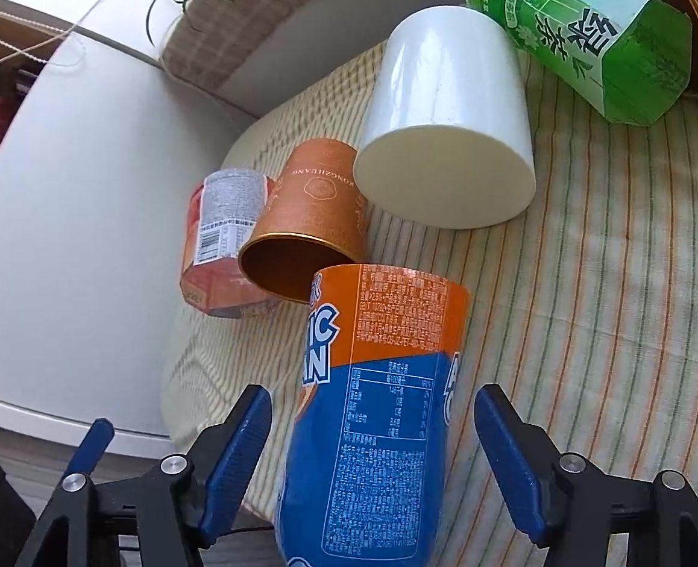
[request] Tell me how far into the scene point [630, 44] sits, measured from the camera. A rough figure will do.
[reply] 75 millimeters
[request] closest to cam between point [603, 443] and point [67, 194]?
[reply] point [603, 443]
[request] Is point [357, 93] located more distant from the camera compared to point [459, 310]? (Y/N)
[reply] Y
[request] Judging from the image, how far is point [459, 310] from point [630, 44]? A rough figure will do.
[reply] 110 millimeters
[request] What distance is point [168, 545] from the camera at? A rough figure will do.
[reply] 49 millimeters
